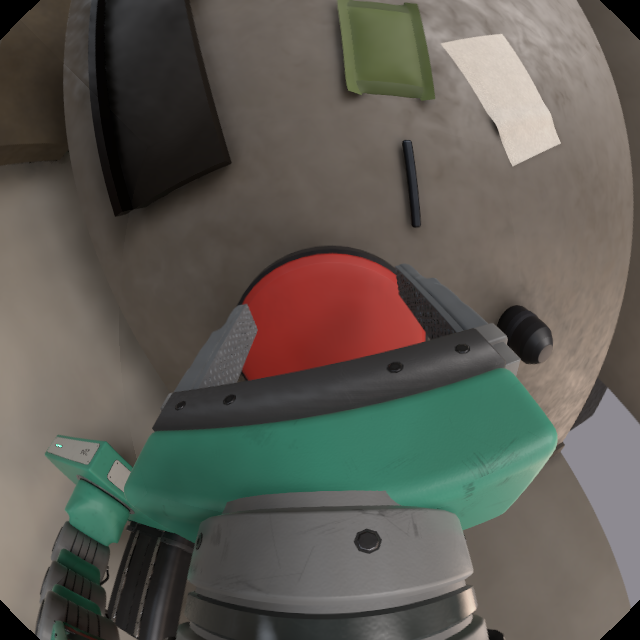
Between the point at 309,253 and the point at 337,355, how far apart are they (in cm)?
10.1

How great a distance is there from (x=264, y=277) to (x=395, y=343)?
0.14 m

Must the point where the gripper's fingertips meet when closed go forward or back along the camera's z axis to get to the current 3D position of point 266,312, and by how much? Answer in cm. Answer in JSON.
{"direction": "forward", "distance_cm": 4.0}

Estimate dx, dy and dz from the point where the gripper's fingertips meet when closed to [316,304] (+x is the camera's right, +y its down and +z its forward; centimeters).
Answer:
(-0.5, 0.2, 3.7)

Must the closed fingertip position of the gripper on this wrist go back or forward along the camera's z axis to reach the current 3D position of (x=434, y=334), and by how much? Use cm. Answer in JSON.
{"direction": "back", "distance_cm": 6.7}

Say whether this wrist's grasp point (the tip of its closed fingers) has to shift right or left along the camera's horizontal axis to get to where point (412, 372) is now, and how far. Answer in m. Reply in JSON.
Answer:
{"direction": "right", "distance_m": 0.022}

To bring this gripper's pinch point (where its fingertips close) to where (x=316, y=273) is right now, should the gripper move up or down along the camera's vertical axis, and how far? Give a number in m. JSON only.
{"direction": "up", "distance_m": 0.023}

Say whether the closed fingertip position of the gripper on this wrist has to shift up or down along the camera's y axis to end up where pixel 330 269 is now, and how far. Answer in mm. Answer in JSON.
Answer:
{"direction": "up", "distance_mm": 27}

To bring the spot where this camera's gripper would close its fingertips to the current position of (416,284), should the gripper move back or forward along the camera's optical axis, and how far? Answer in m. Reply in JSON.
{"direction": "back", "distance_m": 0.048}

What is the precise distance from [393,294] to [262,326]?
0.400 ft

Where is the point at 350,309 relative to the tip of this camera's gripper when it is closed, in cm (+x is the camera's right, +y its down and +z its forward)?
(2.5, 0.6, 3.9)

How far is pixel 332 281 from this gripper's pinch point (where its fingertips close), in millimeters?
33

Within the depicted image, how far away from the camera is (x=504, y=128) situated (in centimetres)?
21.0

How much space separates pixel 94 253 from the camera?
771mm

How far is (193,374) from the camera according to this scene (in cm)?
11.3

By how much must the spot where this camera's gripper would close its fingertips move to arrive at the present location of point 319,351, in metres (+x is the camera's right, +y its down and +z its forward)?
(-0.003, 0.045, 0.060)

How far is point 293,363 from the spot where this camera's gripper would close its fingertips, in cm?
9.3

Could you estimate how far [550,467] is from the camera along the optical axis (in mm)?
579

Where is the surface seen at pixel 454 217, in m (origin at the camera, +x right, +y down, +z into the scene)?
(0.174, -0.132, 0.281)

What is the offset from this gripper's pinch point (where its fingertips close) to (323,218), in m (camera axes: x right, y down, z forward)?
(0.002, -0.105, 0.101)
